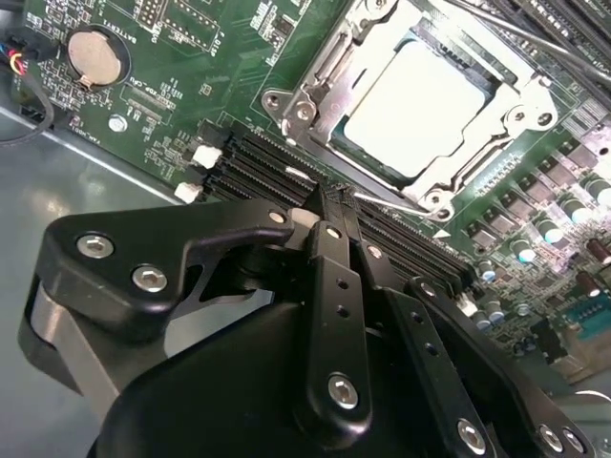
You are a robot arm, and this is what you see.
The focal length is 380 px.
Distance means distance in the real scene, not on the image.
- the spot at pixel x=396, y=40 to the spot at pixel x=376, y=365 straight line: 10.9 cm.
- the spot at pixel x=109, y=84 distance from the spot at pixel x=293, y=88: 7.3 cm.
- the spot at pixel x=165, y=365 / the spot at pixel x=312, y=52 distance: 12.3 cm.
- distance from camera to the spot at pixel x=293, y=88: 15.1 cm.
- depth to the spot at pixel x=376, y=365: 8.2 cm.
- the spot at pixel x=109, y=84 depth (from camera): 14.9 cm.
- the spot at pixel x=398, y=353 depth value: 8.4 cm.
